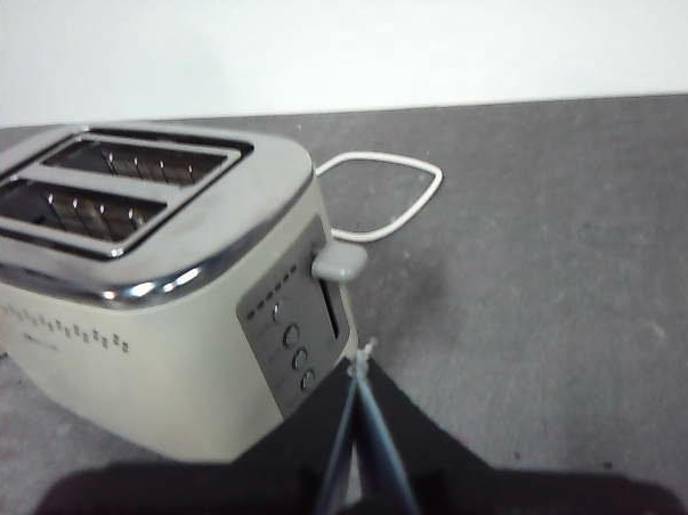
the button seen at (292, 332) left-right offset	Left by 42mm.
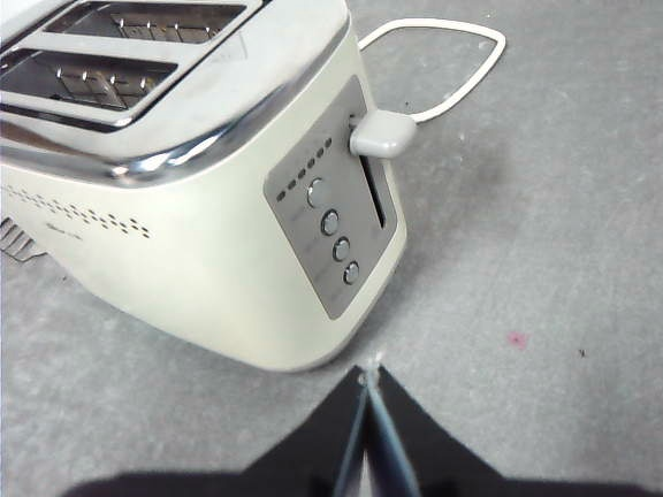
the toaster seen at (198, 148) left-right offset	Left by 68mm.
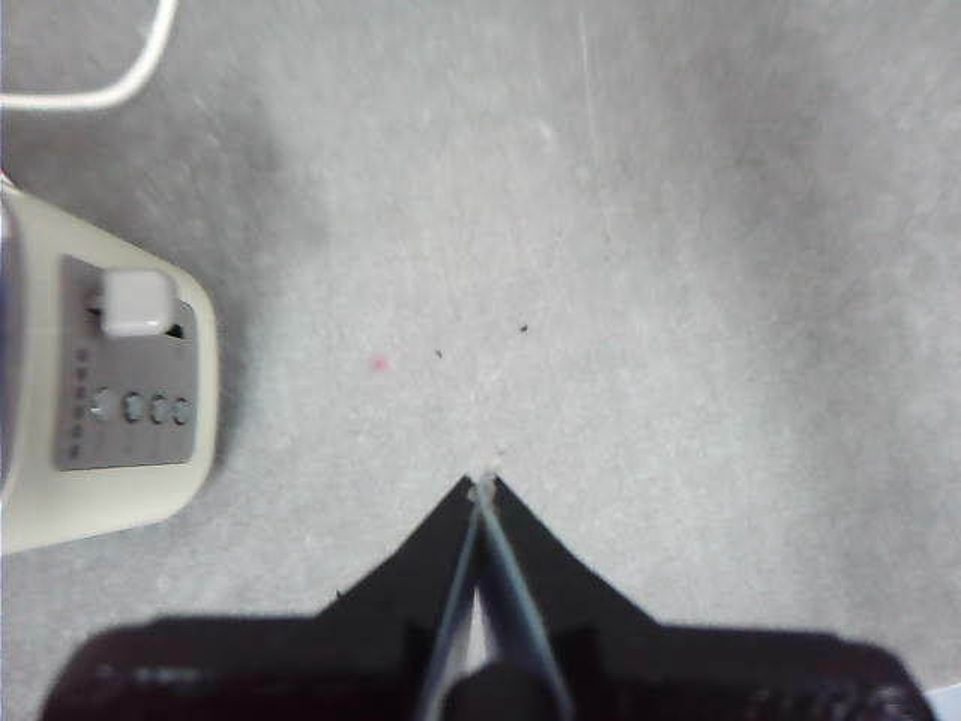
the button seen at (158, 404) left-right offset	Left by 157mm.
